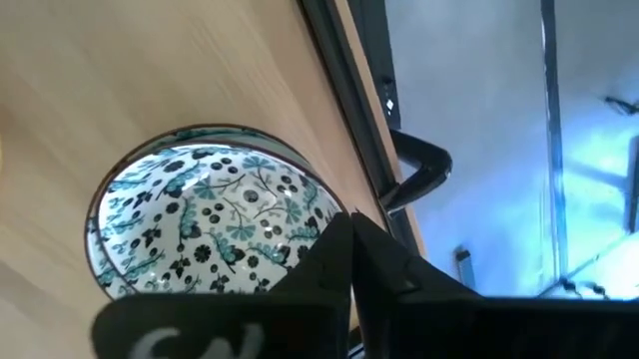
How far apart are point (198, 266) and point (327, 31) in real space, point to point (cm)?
17.9 cm.

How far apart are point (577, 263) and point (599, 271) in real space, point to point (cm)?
22.5 cm.

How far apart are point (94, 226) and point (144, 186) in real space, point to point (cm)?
2.5 cm.

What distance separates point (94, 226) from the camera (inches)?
5.4 in.

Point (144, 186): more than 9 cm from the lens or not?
Yes.

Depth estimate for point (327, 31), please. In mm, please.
233 mm.

